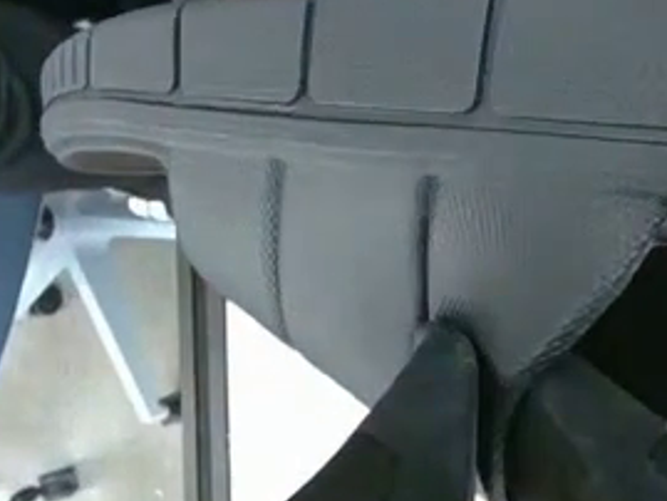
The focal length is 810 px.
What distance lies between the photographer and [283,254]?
0.12 metres

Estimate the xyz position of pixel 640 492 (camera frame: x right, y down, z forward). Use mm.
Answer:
(24, 19, 62)

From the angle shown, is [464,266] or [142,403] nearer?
[464,266]

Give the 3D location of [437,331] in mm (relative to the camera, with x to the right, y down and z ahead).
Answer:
(13, 10, 101)

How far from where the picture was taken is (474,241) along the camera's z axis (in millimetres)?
97

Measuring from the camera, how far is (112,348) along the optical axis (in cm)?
143.0

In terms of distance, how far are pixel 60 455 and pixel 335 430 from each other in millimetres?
1588

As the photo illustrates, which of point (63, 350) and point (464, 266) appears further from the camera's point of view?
point (63, 350)

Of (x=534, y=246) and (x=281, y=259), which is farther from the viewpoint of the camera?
(x=281, y=259)

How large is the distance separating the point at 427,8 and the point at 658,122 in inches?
1.27

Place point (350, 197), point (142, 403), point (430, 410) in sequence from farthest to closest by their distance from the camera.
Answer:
point (142, 403) > point (350, 197) > point (430, 410)

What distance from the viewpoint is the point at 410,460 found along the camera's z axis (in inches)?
2.74

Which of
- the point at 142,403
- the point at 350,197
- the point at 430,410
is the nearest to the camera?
the point at 430,410

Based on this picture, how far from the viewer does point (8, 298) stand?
3.385 ft

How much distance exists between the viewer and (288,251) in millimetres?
117

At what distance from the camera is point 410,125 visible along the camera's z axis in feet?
0.33

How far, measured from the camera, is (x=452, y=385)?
0.278 feet

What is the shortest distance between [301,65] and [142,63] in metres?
0.03

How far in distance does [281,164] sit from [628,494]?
0.07 meters

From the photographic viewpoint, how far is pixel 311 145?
4.36 inches

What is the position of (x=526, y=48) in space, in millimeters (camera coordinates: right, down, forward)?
(22, -23, 89)

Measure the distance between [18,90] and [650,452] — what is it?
634 mm

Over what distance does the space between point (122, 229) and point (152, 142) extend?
4.034 ft
